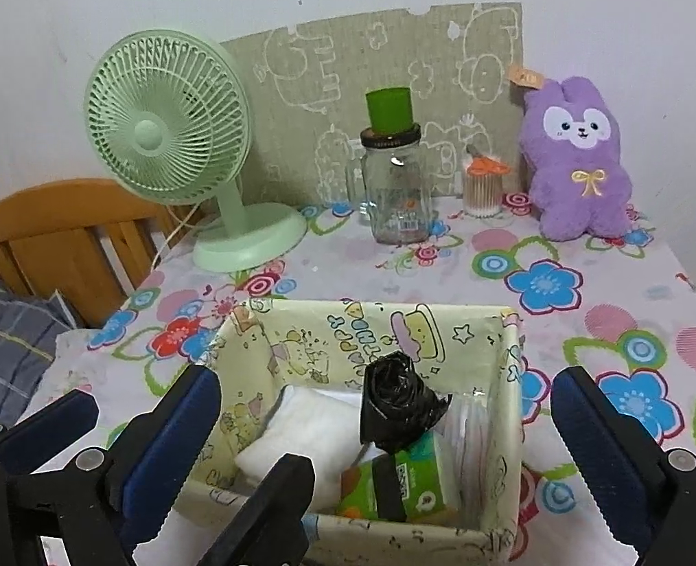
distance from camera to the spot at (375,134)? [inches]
about 18.2 inches
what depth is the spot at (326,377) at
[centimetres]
about 32.2 centimetres
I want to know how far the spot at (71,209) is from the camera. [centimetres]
about 75.5 centimetres
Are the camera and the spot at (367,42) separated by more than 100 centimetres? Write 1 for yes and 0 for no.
0
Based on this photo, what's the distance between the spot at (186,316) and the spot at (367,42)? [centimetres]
about 43.0 centimetres
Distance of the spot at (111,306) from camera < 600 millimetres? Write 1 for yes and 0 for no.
0
